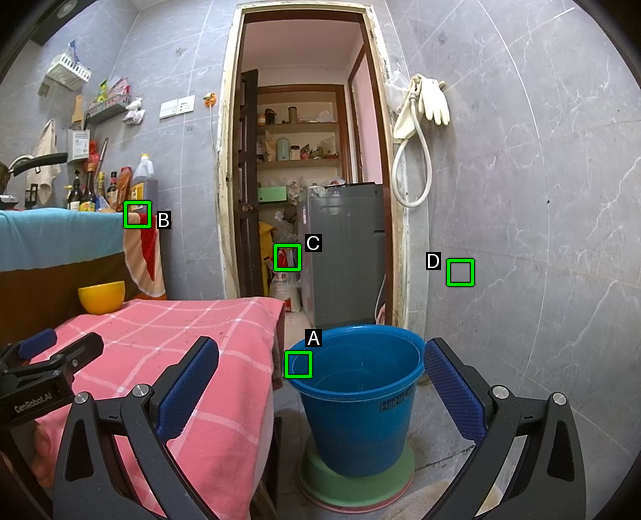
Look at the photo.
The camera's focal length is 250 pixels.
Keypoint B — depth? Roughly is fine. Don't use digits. fifty-seven centimetres
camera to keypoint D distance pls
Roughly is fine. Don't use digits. seventy-two centimetres
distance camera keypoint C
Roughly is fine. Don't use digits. one hundred seventy-nine centimetres
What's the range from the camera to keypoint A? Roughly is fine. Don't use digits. forty-five centimetres
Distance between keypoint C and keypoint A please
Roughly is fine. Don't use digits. one hundred thirty-eight centimetres
